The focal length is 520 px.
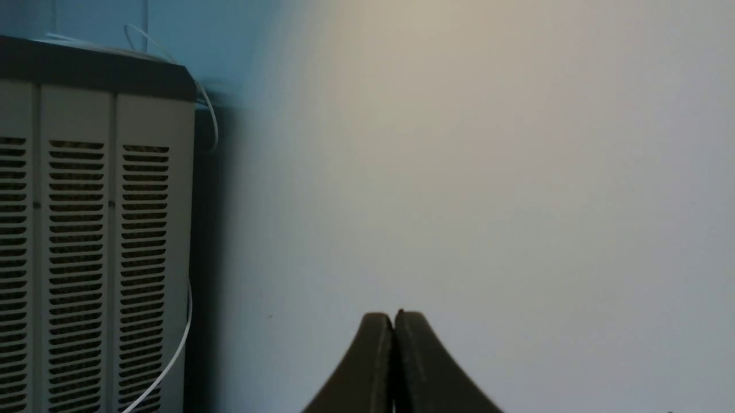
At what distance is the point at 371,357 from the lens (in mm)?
93

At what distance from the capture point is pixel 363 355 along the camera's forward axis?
95 millimetres

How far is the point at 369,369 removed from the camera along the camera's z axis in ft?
0.290

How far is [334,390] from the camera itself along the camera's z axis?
82 mm

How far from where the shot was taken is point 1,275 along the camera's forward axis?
1.040ft

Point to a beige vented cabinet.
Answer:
(86, 240)
